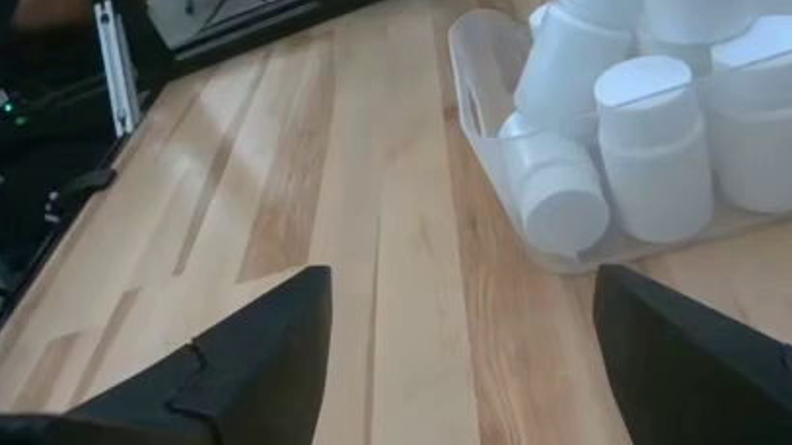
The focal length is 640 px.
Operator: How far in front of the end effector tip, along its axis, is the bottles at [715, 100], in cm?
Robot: 13
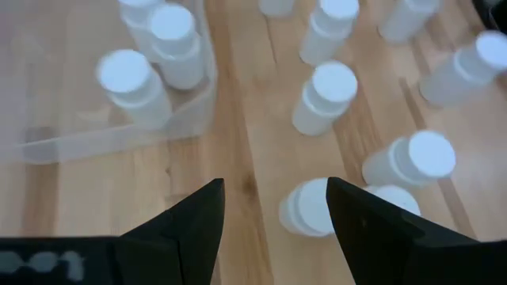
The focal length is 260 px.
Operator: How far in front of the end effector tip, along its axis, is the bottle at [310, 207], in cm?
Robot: 4
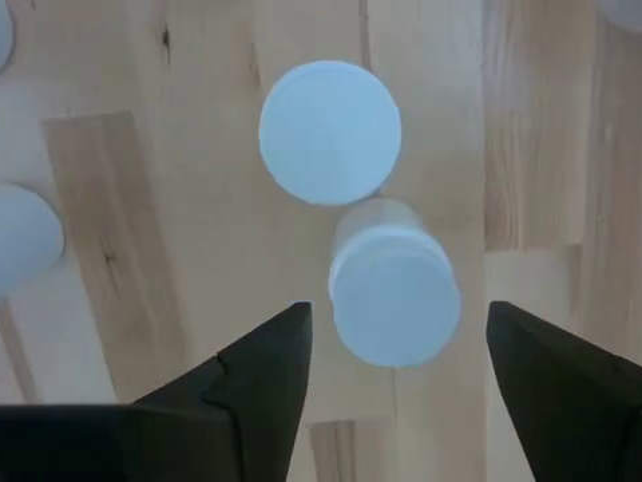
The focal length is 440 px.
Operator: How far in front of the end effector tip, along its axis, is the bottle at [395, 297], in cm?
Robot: 1
